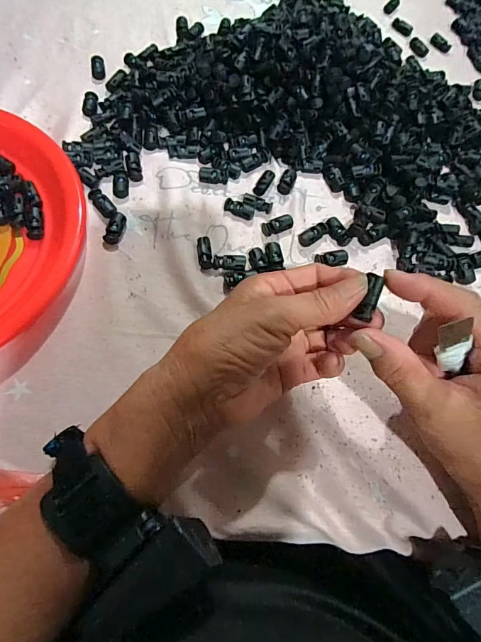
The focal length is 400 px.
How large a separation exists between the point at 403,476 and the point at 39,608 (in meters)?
0.230

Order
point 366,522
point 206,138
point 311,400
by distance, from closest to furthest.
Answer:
1. point 366,522
2. point 311,400
3. point 206,138

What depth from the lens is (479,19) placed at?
0.513 m

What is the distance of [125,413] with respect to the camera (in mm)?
211

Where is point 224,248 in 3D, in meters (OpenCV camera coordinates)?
(-0.014, -0.063, 0.346)

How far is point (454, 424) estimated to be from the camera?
0.222m

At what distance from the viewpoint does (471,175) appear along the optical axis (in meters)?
0.395

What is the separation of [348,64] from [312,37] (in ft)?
0.144

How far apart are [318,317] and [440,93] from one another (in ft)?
1.127

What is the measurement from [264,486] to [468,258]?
0.258m

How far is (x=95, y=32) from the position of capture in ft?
1.416

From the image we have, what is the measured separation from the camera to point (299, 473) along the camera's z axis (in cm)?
27.7

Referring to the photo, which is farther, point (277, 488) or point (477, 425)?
point (277, 488)

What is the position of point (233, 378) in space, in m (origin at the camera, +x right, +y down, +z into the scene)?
(-0.004, 0.030, 0.214)

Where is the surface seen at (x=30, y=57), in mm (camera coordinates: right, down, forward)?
(-224, -280, 408)

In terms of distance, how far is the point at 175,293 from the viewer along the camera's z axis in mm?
321

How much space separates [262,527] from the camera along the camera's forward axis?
0.868ft

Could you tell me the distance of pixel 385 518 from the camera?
26.5cm

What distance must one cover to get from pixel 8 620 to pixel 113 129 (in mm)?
368

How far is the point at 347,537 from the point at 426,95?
414 millimetres

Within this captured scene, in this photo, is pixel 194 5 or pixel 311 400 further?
pixel 194 5

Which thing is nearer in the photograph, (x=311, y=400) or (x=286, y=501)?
(x=286, y=501)

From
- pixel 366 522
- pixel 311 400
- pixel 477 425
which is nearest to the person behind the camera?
pixel 477 425
